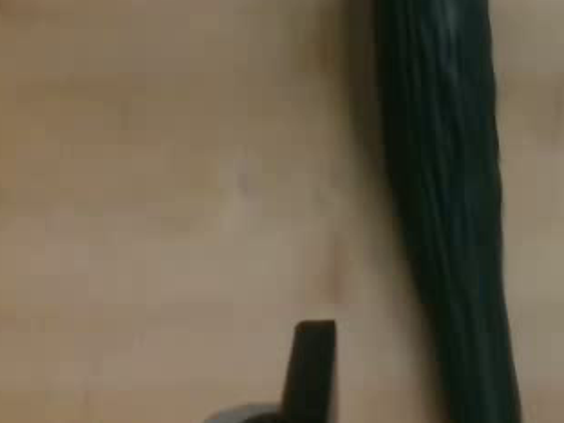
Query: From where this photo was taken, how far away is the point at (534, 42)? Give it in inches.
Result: 13.1
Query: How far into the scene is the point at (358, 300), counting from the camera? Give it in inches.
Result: 13.2
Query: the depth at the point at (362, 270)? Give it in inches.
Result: 13.2
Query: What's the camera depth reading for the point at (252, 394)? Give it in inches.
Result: 13.3
